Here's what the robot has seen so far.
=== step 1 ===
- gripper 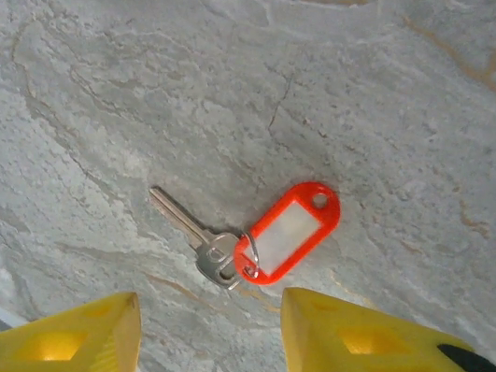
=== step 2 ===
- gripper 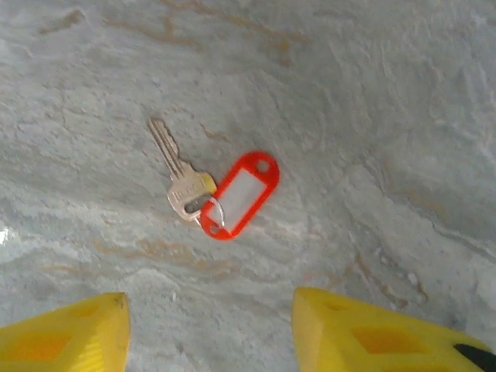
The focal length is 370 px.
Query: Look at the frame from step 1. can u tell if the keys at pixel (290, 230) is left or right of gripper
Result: right
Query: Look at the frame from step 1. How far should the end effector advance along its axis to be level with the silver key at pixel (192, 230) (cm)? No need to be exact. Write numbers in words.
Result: six centimetres
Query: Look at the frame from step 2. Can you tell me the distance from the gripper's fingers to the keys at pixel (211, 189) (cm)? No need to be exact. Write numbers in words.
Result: nine centimetres
